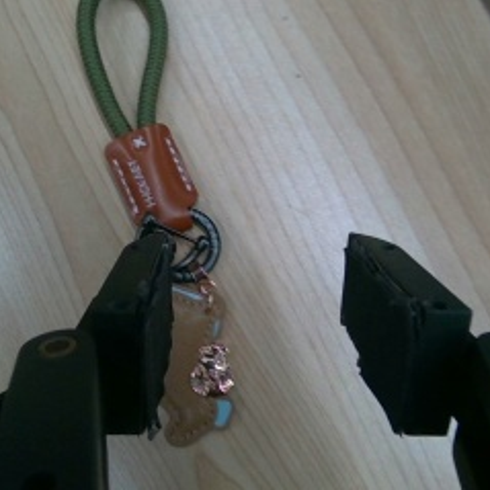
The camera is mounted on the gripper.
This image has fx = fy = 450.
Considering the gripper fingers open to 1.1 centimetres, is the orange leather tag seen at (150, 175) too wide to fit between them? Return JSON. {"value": true}
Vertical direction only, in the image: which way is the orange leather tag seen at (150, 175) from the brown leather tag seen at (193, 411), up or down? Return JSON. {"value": "up"}
